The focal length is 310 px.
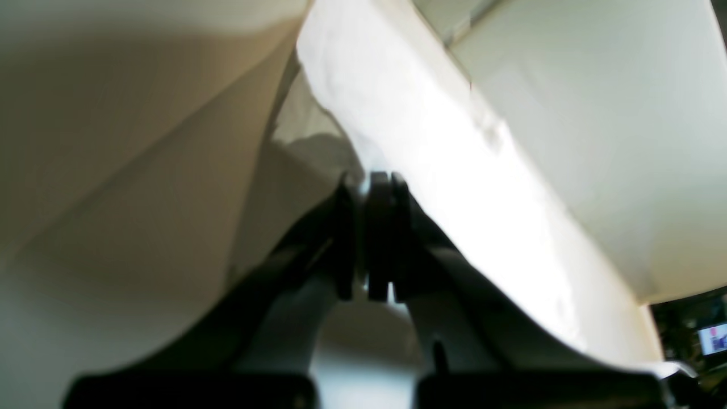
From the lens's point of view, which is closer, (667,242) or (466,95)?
(466,95)

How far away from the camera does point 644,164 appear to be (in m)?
0.769

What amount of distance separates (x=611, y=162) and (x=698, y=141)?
0.563ft

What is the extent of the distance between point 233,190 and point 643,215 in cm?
112.0

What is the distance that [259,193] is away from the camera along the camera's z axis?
0.227m

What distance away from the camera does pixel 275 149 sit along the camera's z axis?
0.250 meters

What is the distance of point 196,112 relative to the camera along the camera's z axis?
218 millimetres

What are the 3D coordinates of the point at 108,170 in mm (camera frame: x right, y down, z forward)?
(-145, -21, 170)

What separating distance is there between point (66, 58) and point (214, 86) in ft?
0.275

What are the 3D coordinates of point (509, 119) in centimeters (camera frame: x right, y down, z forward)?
(33.2, -21.0, 73.1)

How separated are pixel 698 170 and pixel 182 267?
3.634 feet

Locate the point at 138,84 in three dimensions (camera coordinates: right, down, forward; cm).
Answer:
(-15.0, -8.0, 19.8)

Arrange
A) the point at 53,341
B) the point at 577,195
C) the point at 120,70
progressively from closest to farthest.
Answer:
the point at 53,341 → the point at 120,70 → the point at 577,195

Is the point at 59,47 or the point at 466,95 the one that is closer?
the point at 59,47

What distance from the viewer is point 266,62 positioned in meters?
0.281

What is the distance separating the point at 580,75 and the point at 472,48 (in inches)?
9.20

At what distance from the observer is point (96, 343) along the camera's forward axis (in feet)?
0.464

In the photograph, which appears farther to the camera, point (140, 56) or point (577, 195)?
point (577, 195)

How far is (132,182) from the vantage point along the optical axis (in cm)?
17.6

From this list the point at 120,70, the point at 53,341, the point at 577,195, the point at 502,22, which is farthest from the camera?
the point at 577,195

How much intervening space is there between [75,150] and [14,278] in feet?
0.227

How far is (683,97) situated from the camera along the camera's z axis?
0.638m

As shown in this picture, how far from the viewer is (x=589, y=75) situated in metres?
0.631
